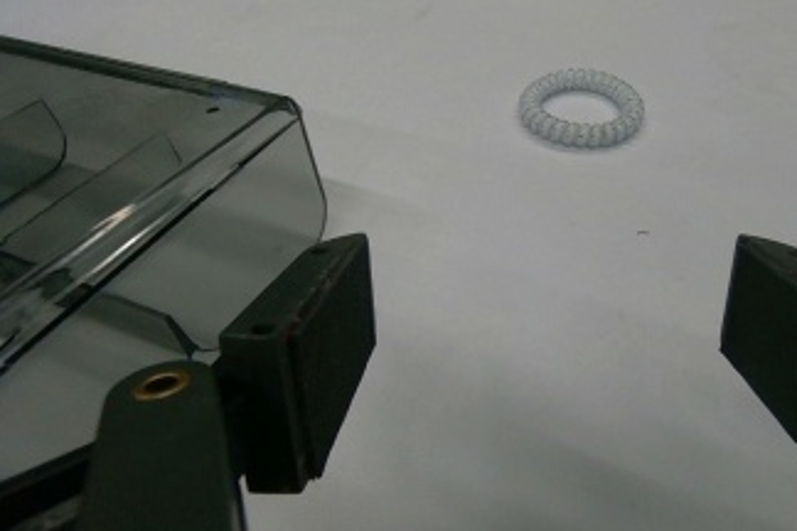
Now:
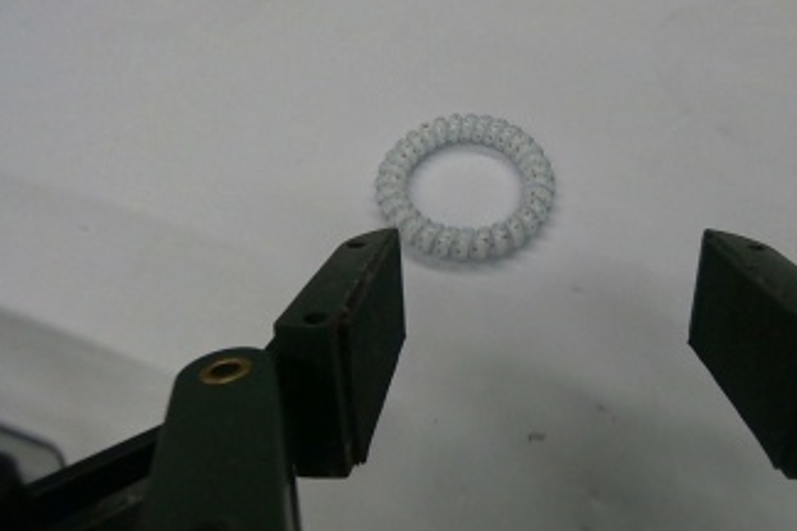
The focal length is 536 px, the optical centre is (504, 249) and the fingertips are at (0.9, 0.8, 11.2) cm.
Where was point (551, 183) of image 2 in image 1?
[641, 111]
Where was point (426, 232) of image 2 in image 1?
[557, 125]
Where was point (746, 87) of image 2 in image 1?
[778, 65]
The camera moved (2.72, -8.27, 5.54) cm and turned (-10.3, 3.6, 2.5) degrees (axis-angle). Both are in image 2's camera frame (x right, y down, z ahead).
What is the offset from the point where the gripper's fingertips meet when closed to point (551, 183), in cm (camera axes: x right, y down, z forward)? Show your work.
Same point in image 1: (641, 111)
Lens distortion: small
With the camera's turn undone = (641, 111) rotated by (10.3, -3.6, -2.5) degrees = (605, -1)
Parallax in y = -1 − 183 = -184 px
Pixels from centre = -1 − 249 = -250 px
Depth = (focal length × move down − pixels from centre × move ahead) ÷ parallax = (536 × (-8.27) − (-250) × 5.54) ÷ (-184) = (-4432.72 − (-1385)) ÷ (-184) = -3047.72 ÷ (-184) = 16.6 cm
Right of the camera = (x − centre x) × depth ÷ focal length = (551 − 504) × 16.6 ÷ 536 = 1.5 cm
Down from the camera = (y − centre y) × depth ÷ focal length = (183 − 249) × 16.6 ÷ 536 = -2.0 cm
From the fingertips = (right, down, depth) − fingertips = (1.5, -2.0, 16.6) − (0.9, 0.8, 11.2) = (0.6, -2.8, 5.4) cm
Between the fingers? no
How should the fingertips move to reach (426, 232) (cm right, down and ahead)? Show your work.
Same point in image 1: (557, 125)
Lens distortion: small
With the camera's turn undone = (557, 125) rotated by (10.3, -3.6, -2.5) degrees = (517, 17)
Parallax in y = 17 − 232 = -215 px
Pixels from centre = 17 − 249 = -232 px
Depth = (focal length × move down − pixels from centre × move ahead) ÷ parallax = (536 × (-8.27) − (-232) × 5.54) ÷ (-215) = (-4432.72 − (-1285.28)) ÷ (-215) = -3147.44 ÷ (-215) = 14.6 cm
Right of the camera = (x − centre x) × depth ÷ focal length = (426 − 504) × 14.6 ÷ 536 = -2.1 cm
Down from the camera = (y − centre y) × depth ÷ focal length = (232 − 249) × 14.6 ÷ 536 = -0.5 cm
From the fingertips = (right, down, depth) − fingertips = (-2.1, -0.5, 14.6) − (0.9, 0.8, 11.2) = (-3.0, -1.3, 3.4) cm
Between the fingers? no
